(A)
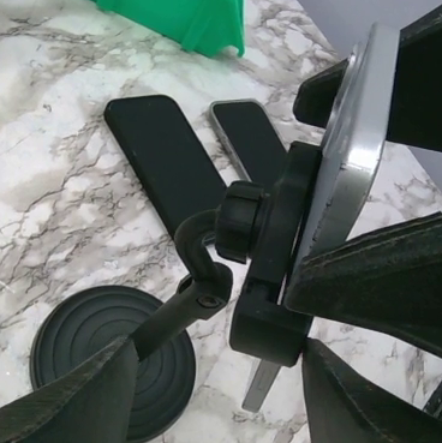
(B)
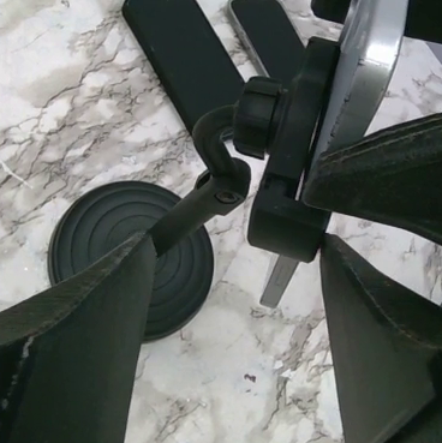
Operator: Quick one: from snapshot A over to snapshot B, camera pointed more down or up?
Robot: Down.
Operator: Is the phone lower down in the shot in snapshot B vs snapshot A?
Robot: No.
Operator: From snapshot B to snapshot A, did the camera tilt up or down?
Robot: Up.
